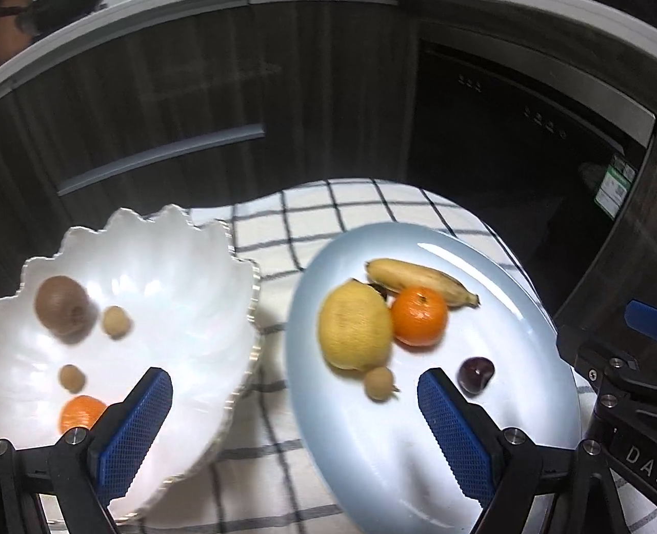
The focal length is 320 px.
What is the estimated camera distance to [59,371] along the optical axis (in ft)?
0.607

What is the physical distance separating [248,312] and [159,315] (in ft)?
0.387

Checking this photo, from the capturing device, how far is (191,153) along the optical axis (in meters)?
0.703

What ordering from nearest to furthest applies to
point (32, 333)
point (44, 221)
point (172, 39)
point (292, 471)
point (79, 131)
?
point (292, 471) < point (32, 333) < point (172, 39) < point (79, 131) < point (44, 221)

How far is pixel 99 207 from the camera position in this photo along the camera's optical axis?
69.0 cm

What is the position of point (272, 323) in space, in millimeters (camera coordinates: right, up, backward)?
(-48, -49, -264)

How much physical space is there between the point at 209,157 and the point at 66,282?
0.589m

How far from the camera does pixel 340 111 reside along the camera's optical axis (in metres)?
0.757

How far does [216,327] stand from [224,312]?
0.051ft

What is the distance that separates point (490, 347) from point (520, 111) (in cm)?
45.1

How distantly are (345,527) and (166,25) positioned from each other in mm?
834

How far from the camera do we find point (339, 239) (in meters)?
0.305

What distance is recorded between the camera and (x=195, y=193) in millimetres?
785

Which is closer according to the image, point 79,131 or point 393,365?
point 393,365

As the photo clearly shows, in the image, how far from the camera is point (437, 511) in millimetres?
153

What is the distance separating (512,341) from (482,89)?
20.45 inches

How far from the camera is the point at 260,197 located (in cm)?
86.6

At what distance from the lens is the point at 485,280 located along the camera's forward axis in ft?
0.915

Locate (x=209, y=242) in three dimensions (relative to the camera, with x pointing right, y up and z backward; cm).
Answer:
(-10.2, 2.2, -25.7)

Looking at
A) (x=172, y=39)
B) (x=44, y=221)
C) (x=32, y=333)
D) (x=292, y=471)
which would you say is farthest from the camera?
(x=44, y=221)

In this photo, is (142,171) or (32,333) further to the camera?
(142,171)

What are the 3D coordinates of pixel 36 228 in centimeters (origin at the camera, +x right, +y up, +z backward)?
(-85.4, 13.1, -62.7)
